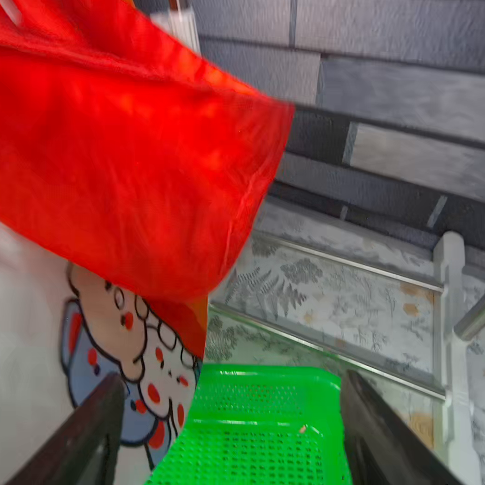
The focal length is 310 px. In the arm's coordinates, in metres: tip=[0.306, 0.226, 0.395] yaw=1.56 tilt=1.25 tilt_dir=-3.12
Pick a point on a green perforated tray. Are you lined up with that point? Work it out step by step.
Green perforated tray: at (261, 434)
Going straight down, the gripper lands: below the picture
Gap right in the picture ≈ 0.013 m
Gap up in the picture ≈ 0.065 m
Picture right, in the arm's axes = (cos(yaw), sin(yaw)) = (cos(1.56), sin(1.56)) = (0.011, 1.000)
Picture up, in the arm's axes = (-sin(yaw), cos(yaw)) = (-1.000, 0.011)
Move = gap right × picture right + gap up × picture up = 0.013 × (0.011, 1.000) + 0.065 × (-1.000, 0.011) = (-0.065, 0.014) m
New position = tip + move = (0.306, 0.226) + (-0.065, 0.014) = (0.241, 0.240) m
Length of the move = √((-0.065)² + 0.014²) = 0.066 m
Lined up (within 0.02 m)? 0.066 ≥ 0.02, so no
